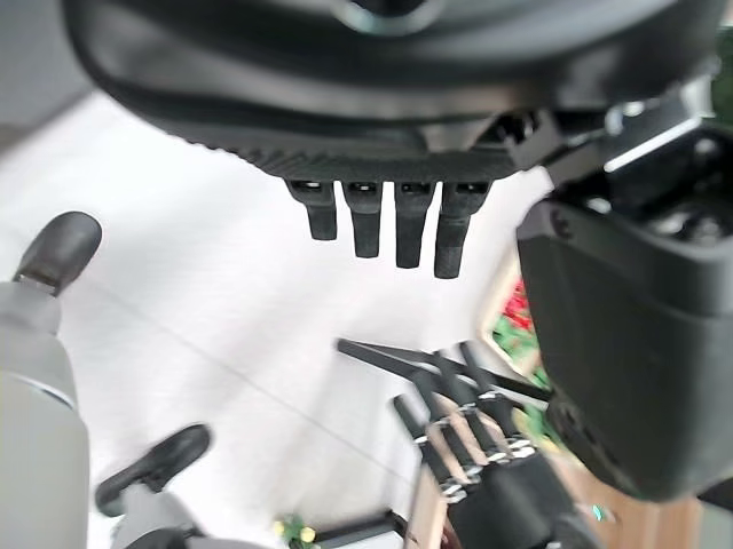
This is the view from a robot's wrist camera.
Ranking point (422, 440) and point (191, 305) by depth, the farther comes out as point (191, 305).
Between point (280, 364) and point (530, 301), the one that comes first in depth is point (530, 301).
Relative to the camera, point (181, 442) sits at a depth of 55.4cm.
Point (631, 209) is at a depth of 5.3cm.
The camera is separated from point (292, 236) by 69.8cm.
